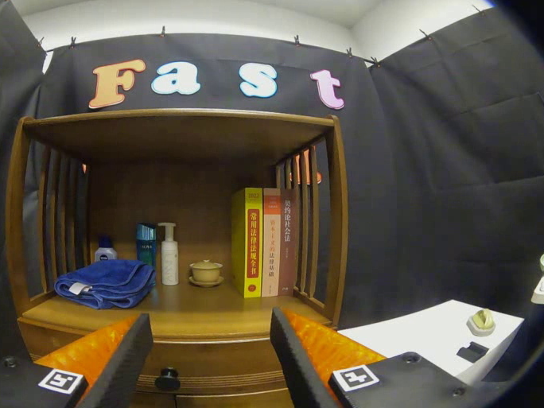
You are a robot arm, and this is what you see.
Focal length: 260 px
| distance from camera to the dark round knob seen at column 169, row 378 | 0.310 metres |
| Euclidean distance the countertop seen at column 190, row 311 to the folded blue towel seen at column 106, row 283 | 0.186 metres |
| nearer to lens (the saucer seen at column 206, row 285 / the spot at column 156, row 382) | The spot at column 156, row 382 |
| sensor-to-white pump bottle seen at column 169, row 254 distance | 0.644 metres |
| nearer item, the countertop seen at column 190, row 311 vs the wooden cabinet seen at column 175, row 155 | The countertop |
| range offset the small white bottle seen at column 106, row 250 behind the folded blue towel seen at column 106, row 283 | 0.176 metres |
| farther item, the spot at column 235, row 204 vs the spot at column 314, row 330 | The spot at column 235, row 204 |
